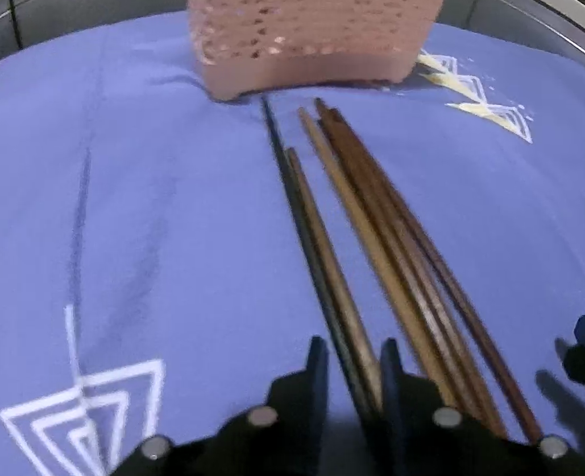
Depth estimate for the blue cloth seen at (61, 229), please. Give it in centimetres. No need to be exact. roughly 14 centimetres
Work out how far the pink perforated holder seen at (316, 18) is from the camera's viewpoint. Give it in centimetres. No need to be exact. roughly 17 centimetres
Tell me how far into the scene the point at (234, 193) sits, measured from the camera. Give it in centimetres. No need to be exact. roughly 16 centimetres
